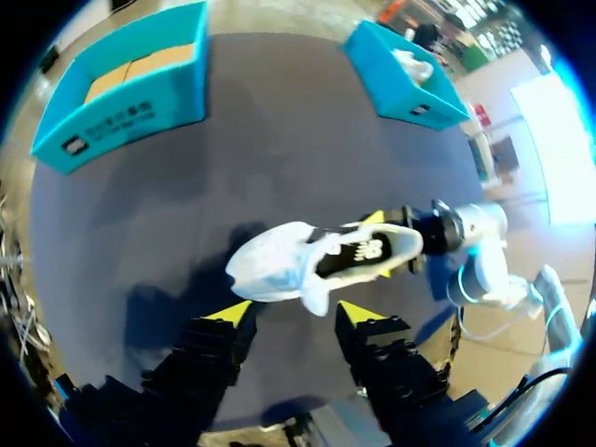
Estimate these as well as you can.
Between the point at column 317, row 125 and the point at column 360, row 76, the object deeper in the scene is the point at column 360, row 76.
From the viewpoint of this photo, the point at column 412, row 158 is 43 cm away.
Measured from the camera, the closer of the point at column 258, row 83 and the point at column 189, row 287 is the point at column 189, row 287.
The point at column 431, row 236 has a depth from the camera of 27 cm.
